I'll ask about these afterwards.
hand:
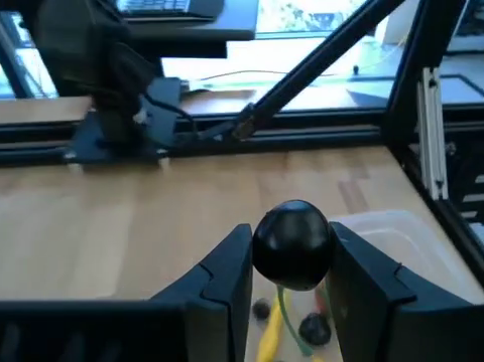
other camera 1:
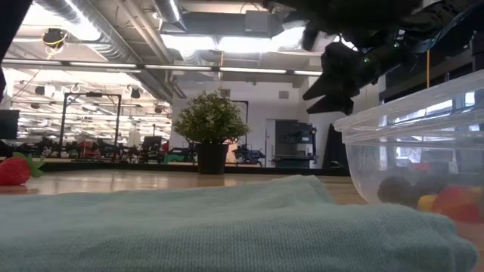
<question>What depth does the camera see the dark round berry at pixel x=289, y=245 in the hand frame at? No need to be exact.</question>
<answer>4 inches</answer>
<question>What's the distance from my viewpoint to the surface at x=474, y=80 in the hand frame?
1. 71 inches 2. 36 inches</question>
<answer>1. 71 inches</answer>
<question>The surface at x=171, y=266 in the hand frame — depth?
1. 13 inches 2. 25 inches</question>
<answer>1. 13 inches</answer>
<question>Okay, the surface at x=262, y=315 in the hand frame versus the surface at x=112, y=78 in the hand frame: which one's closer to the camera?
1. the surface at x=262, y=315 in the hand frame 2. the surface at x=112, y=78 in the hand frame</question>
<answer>1. the surface at x=262, y=315 in the hand frame</answer>
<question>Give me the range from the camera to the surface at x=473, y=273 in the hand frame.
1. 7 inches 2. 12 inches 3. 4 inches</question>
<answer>2. 12 inches</answer>
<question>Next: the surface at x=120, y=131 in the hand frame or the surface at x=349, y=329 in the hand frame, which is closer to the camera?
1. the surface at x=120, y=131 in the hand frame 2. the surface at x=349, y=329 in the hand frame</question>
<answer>2. the surface at x=349, y=329 in the hand frame</answer>
